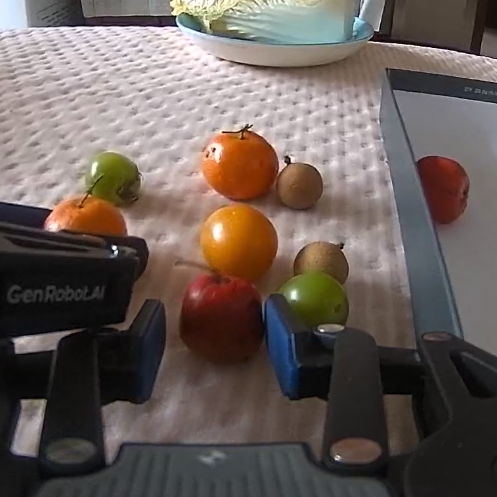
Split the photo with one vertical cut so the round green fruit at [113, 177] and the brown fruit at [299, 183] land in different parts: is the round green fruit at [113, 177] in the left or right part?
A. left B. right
A
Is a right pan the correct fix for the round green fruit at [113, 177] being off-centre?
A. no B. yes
A
